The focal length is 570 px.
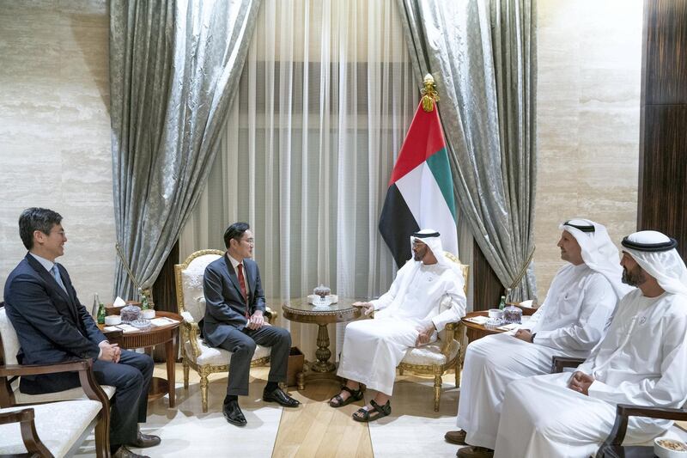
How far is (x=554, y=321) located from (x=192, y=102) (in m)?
3.54

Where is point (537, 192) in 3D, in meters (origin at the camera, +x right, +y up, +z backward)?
(1.83, 0.35, -5.41)

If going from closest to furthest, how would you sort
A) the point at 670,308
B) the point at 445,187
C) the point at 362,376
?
the point at 670,308 → the point at 362,376 → the point at 445,187

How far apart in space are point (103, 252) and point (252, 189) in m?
1.52

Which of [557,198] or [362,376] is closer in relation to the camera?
[362,376]

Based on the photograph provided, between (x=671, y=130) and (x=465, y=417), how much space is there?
8.92 feet

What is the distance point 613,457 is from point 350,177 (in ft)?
11.6

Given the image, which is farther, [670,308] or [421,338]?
[421,338]

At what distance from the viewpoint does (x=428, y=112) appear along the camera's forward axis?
518cm

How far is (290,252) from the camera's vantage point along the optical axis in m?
5.46

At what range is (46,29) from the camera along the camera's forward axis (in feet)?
17.1

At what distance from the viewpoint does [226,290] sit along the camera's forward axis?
4324 mm

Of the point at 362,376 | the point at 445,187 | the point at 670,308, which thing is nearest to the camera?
the point at 670,308

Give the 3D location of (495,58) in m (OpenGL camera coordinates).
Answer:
(1.40, 1.56, -5.26)

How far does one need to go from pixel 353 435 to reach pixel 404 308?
1146mm

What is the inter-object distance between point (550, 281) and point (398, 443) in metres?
2.54

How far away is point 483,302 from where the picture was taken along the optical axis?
5.41 m

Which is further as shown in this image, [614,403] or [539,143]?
[539,143]

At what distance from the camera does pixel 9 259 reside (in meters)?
5.24

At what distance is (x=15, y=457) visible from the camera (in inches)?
91.5

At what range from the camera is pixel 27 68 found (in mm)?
5215

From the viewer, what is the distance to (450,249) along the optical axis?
5219mm

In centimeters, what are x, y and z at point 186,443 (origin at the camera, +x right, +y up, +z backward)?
(-101, -139, -371)
